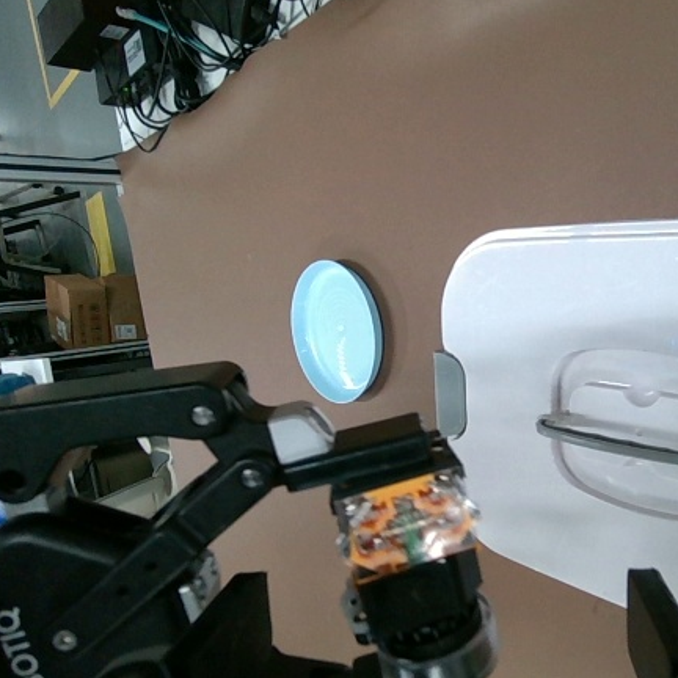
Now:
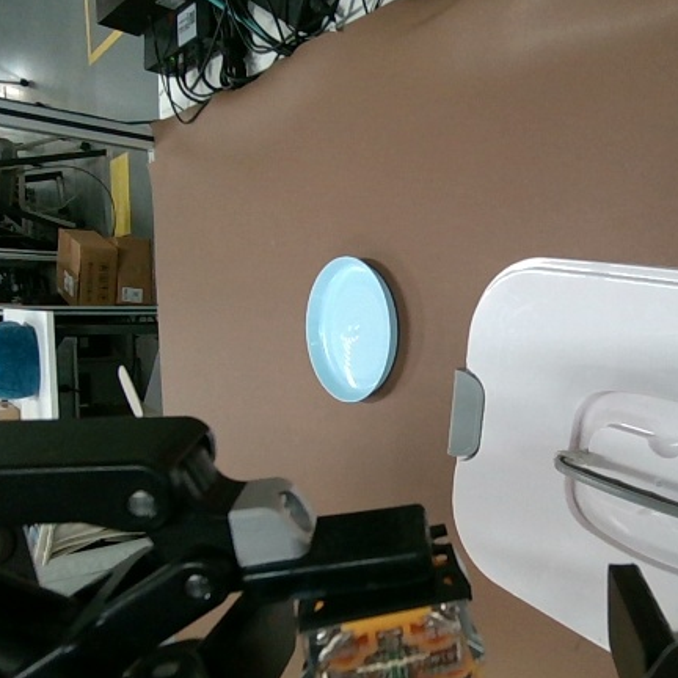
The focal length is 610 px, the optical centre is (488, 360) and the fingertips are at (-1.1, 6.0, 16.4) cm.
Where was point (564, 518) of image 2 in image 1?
[556, 481]
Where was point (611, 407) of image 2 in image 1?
[585, 366]
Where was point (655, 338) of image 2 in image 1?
[616, 292]
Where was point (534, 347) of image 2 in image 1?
[504, 319]
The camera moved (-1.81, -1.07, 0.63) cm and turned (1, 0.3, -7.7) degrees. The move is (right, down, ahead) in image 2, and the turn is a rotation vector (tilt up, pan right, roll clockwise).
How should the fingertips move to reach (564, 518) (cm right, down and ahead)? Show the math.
Same point in image 1: (556, 481)
Lens distortion: small
Corrected for the turn = (556, 481) rotated by (-1, -0.3, 7.7) degrees = (535, 500)
Shift in x = 535 - 564 = -29 px
Pixels from centre = 535 - 488 = 47 px
Depth = (focal length * move right - pixels from centre * move ahead) / shift = (610 * (-1.81) - 47 * 0.63) / (-29) = (-1104.1 - 29.61) / (-29) = -1133.71 / (-29) = 39.1 cm
Right of the camera = (x - centre x) * depth / focal length = (564 - 488) * 39.1 / 610 = 4.9 cm
Down from the camera = (y - centre y) * depth / focal length = (518 - 360) * 39.1 / 610 = 10.1 cm
From the fingertips = (right, down, depth) - fingertips = (4.9, 10.1, 39.1) - (-1.1, 6.0, 16.4) = (6.0, 4.1, 22.7) cm
Between the fingers? no
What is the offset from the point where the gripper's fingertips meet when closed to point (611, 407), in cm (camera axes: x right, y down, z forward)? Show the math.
Same point in image 1: (585, 366)
Lens distortion: small
Corrected for the turn = (585, 366) rotated by (-1, -0.3, 7.7) degrees = (579, 389)
Shift in x = 579 - 611 = -32 px
Pixels from centre = 579 - 488 = 91 px
Depth = (focal length * move right - pixels from centre * move ahead) / shift = (610 * (-1.81) - 91 * 0.63) / (-32) = (-1104.1 - 57.33) / (-32) = -1161.43 / (-32) = 36.3 cm
Right of the camera = (x - centre x) * depth / focal length = (611 - 488) * 36.3 / 610 = 7.3 cm
Down from the camera = (y - centre y) * depth / focal length = (407 - 360) * 36.3 / 610 = 2.8 cm
From the fingertips = (right, down, depth) - fingertips = (7.3, 2.8, 36.3) - (-1.1, 6.0, 16.4) = (8.4, -3.2, 19.9) cm
Between the fingers? no
